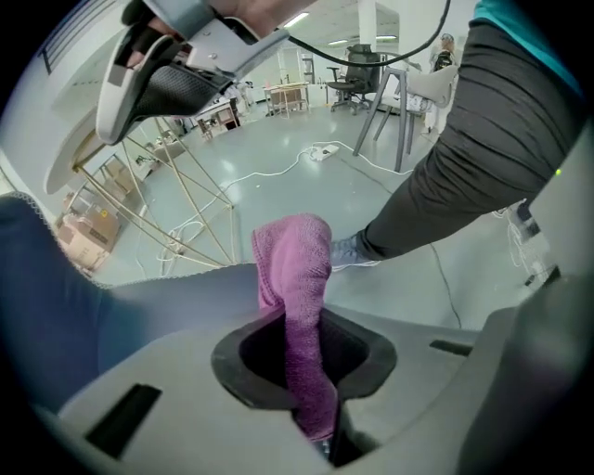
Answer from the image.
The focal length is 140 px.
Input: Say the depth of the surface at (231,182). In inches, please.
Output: About 36.8 in
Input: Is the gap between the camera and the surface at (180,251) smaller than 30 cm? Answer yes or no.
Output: No
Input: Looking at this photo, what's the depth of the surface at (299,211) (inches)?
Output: About 28.0 in
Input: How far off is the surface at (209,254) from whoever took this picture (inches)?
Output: About 25.3 in
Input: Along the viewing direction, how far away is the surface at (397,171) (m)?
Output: About 0.793 m
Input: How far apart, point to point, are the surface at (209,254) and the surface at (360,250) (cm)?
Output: About 69.3 cm
